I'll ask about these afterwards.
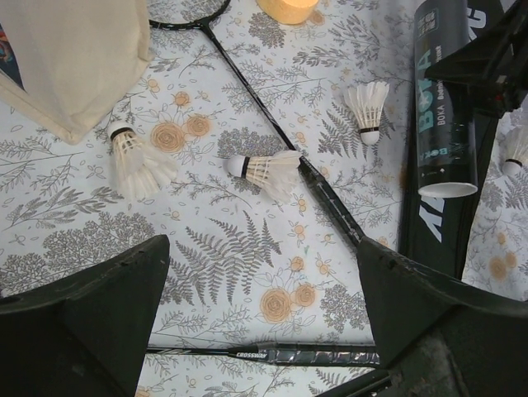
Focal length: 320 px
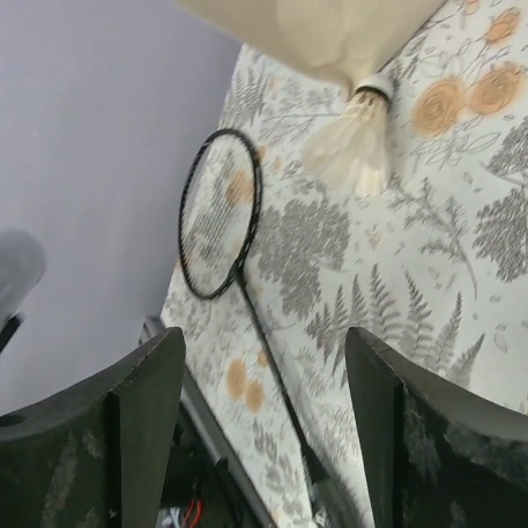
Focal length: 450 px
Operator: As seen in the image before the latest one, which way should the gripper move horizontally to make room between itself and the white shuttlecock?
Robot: Left
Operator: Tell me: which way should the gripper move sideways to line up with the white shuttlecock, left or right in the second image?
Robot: Right
